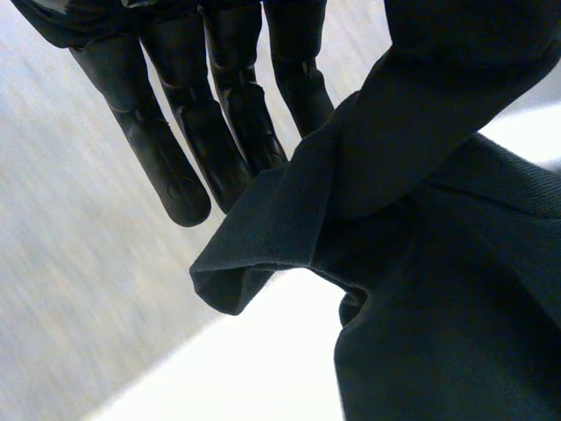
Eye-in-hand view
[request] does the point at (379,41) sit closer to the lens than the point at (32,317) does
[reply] No
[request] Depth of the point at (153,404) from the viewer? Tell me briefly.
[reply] 480 millimetres, roughly.
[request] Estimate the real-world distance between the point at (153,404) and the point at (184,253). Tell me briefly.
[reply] My estimate is 227 millimetres.
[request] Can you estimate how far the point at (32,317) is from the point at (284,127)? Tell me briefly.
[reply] About 507 millimetres, straight-line.
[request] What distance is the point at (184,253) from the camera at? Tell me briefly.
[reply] I'd say 581 millimetres.
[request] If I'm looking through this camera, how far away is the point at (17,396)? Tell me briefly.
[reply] About 498 millimetres.
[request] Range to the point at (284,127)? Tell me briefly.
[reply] I'd estimate 643 millimetres.
